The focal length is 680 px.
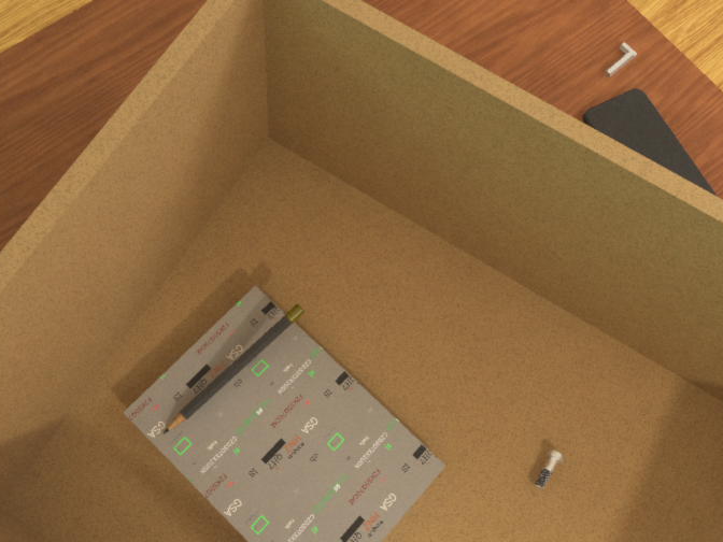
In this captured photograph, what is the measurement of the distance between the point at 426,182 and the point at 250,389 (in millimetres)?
214

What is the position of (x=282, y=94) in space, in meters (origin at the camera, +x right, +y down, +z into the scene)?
(-0.063, -0.140, 0.540)

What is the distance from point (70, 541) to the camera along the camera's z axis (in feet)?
1.658

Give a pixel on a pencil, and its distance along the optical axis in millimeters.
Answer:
[237,366], 520 millimeters

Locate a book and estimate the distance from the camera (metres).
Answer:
(284, 436), 0.525 metres

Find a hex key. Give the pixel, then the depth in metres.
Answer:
(621,61), 0.684 metres

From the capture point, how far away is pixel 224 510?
1.654 feet

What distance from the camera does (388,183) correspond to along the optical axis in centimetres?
57.5

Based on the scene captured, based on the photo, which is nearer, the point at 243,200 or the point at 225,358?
the point at 225,358

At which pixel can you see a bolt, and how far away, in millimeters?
(549, 468), 552 millimeters

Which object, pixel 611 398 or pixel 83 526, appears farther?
pixel 611 398

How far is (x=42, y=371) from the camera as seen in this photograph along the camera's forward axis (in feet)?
1.449

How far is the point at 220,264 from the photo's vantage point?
58.2 centimetres

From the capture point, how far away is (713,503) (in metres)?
0.569

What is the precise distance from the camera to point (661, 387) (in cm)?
59.3

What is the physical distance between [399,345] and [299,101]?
217 millimetres

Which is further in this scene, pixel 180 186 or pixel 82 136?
pixel 82 136

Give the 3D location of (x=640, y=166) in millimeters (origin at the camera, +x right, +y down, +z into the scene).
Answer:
(162, -61, 404)

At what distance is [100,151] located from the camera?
370 millimetres

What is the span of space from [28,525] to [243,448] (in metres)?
0.171

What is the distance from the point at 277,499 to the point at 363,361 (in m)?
0.130
